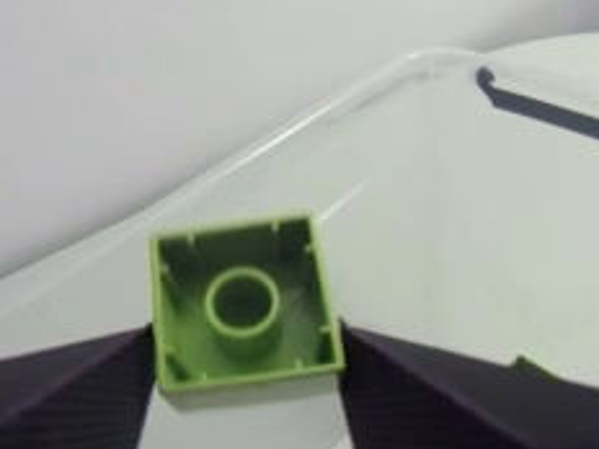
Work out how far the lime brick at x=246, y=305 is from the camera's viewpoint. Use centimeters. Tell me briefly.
Depth: 11.1 cm.

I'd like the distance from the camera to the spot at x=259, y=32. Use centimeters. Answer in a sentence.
It's about 50.1 cm away.

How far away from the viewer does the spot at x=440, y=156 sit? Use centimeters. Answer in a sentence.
The depth is 28.7 cm.

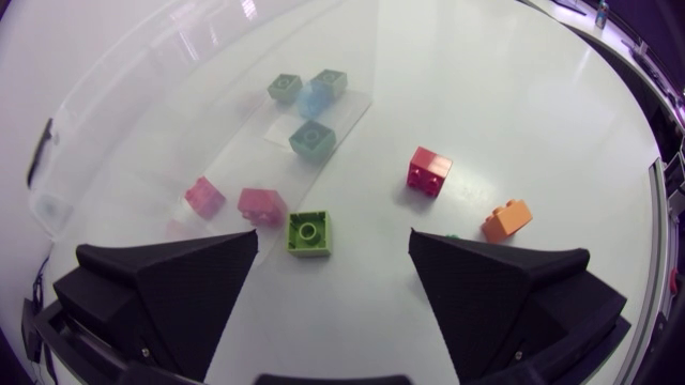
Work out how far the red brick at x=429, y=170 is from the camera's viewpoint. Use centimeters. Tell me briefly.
Depth: 17.8 cm.

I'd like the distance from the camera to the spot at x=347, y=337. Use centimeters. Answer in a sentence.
It's about 15.1 cm away.

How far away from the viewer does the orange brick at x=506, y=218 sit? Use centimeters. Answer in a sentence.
The depth is 14.5 cm.

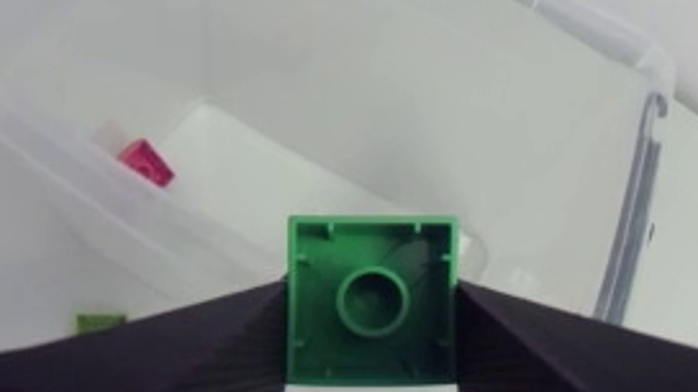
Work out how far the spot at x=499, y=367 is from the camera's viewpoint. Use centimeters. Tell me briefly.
Depth: 7.4 cm.

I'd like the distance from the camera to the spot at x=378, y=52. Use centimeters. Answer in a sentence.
It's about 29.2 cm away.

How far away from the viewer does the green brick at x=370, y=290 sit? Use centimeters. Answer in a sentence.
The depth is 10.0 cm.

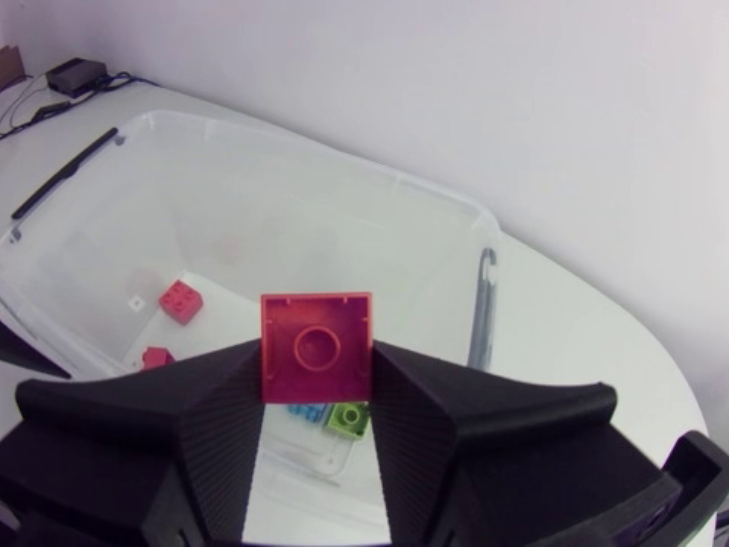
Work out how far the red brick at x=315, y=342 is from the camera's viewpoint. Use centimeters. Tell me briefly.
Depth: 9.8 cm.

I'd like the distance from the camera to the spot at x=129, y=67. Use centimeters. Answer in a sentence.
It's about 59.6 cm away.

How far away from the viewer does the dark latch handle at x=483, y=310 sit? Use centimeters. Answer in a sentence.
The depth is 17.9 cm.

